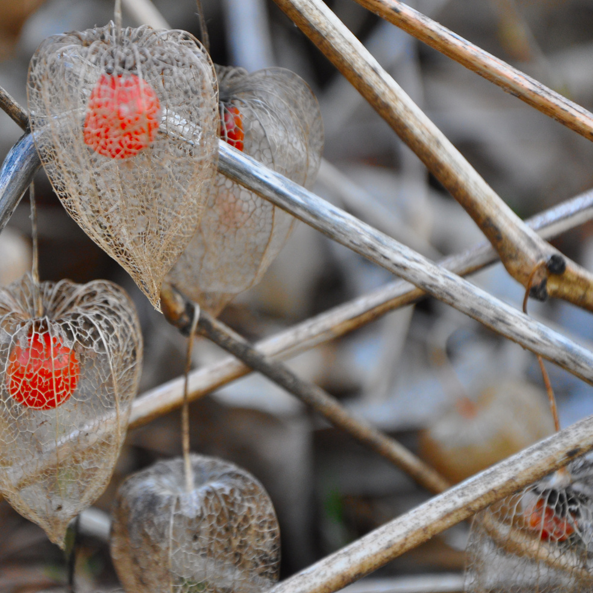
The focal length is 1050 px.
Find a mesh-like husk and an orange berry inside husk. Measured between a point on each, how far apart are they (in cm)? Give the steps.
Mesh-like husk: at (141, 150), depth ≈ 15.9 cm
Orange berry inside husk: at (121, 116), depth ≈ 15.5 cm
Difference in the image plane ≈ 0.6 cm
Depth difference = 15.9 - 15.5 = 0.4 cm
Straight-line distance = √(difference in the image plane² + depth difference²) = √(0.6² + 0.4²) = 0.7 cm
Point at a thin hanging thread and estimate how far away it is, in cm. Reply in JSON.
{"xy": [185, 406], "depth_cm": 20.3}
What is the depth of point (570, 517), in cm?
18.6
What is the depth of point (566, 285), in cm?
19.5
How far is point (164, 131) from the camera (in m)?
0.16
